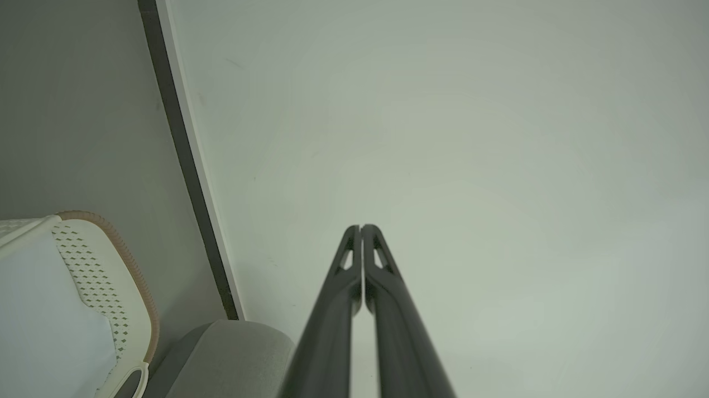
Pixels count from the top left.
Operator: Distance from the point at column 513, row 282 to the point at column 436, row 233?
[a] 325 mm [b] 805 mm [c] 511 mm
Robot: a
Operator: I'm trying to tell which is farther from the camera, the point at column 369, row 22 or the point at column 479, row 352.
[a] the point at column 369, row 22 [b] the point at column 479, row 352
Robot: b
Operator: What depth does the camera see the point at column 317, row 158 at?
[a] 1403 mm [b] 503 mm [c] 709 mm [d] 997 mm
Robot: c
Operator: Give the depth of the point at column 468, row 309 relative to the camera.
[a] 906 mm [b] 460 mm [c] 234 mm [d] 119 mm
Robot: a
